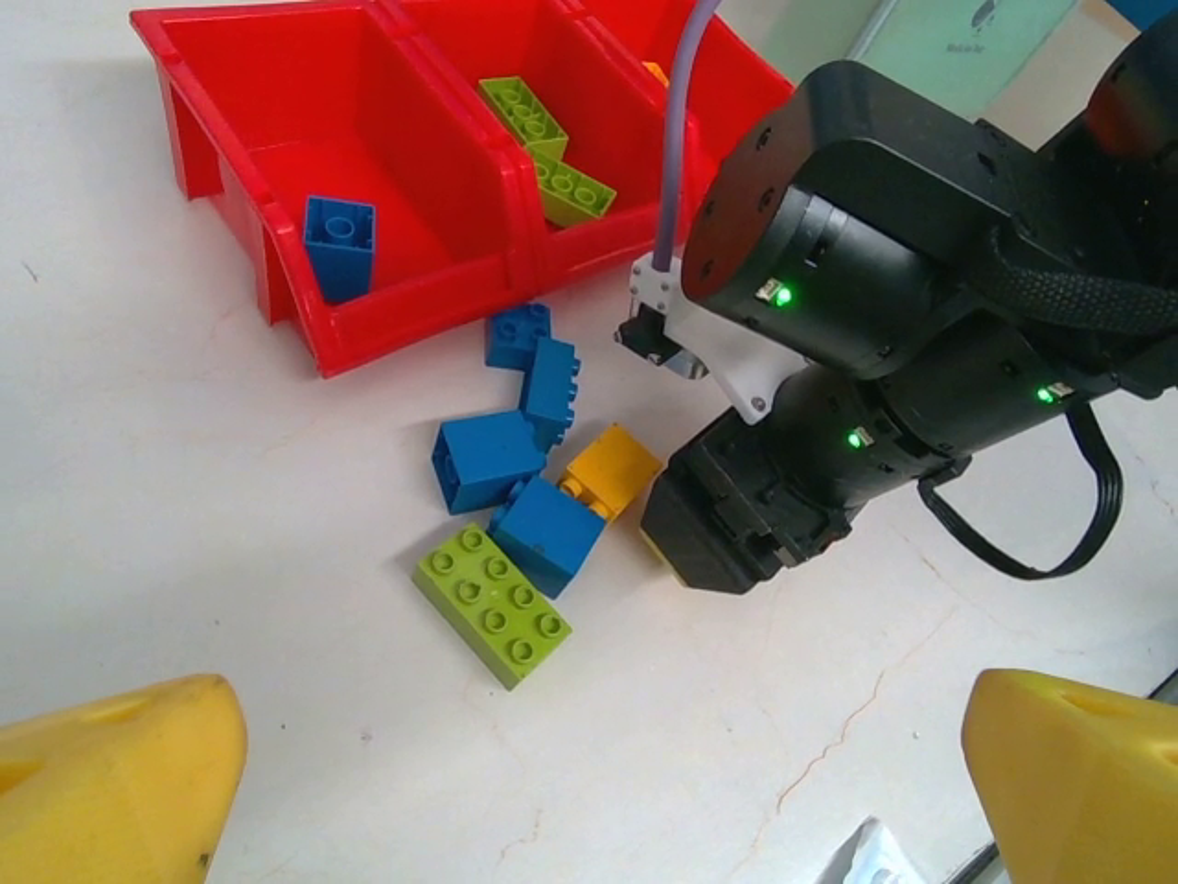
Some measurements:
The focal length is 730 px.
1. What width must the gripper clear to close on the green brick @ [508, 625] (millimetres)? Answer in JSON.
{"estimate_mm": 33}
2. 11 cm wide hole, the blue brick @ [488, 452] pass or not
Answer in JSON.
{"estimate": true}
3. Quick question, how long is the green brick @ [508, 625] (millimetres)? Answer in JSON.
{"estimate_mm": 62}
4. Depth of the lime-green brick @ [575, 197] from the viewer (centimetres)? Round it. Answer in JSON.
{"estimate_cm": 43}
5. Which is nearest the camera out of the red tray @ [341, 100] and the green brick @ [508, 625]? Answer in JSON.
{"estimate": "green brick"}
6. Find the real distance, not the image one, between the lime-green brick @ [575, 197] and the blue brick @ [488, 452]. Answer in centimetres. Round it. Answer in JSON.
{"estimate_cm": 19}
